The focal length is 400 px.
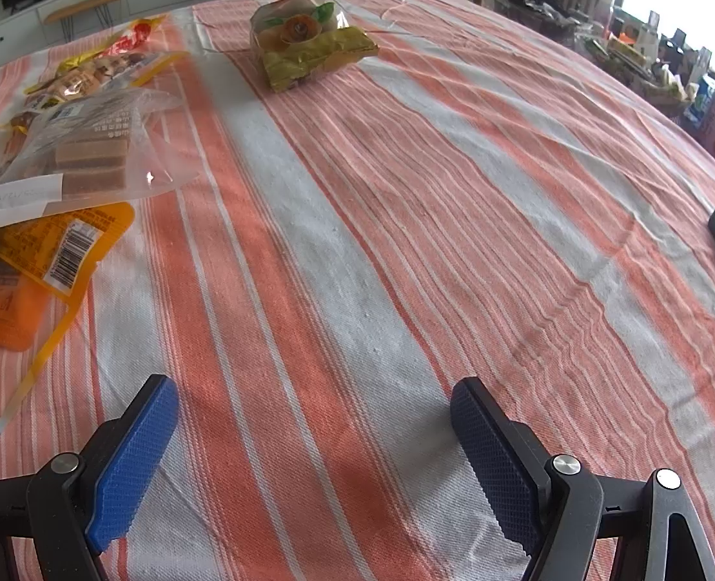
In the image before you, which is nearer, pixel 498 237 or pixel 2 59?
pixel 498 237

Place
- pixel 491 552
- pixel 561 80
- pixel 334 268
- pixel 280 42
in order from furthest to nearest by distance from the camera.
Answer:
pixel 561 80, pixel 280 42, pixel 334 268, pixel 491 552

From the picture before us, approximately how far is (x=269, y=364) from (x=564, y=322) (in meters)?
0.12

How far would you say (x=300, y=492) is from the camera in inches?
4.07

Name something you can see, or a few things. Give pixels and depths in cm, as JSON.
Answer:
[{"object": "green-and-yellow snack bag", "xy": [309, 42], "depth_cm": 21.1}]

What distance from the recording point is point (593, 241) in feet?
0.58

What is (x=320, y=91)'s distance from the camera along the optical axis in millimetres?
241

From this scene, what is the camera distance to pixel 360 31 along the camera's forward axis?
0.22 m

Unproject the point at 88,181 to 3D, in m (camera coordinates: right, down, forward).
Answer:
(-0.107, -0.044, 0.128)

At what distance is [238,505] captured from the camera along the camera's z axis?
0.10 m

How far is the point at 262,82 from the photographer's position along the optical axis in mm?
247

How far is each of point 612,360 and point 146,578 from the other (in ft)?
0.59

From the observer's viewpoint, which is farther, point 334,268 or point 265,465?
point 334,268

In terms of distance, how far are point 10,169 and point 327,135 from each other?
16.9 cm

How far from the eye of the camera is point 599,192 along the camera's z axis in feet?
0.66

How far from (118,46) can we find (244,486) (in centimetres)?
37.9

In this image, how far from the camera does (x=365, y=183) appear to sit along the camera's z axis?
0.18 meters

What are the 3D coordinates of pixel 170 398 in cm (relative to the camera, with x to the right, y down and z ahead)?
(-5.6, 3.3, 10.7)
